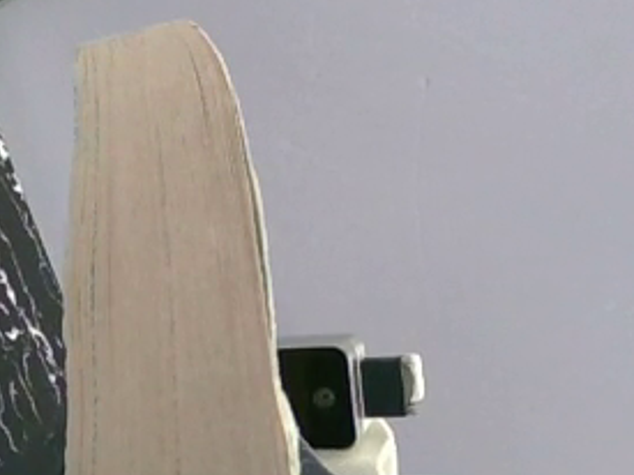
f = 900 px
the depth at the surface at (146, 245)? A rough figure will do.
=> around 10 cm
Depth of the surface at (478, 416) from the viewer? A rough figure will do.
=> around 75 cm
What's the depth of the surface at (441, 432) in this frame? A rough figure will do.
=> around 75 cm
